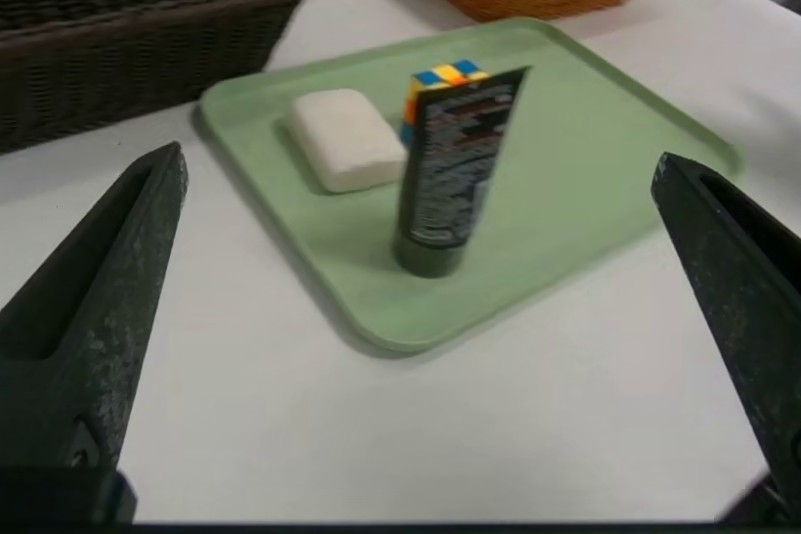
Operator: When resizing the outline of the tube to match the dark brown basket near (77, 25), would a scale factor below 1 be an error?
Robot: yes
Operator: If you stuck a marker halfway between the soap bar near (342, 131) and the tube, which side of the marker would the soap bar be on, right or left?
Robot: left
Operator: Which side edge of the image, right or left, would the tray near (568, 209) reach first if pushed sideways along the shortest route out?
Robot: right
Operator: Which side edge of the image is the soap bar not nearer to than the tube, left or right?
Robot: right
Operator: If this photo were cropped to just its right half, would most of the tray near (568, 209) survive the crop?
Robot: yes
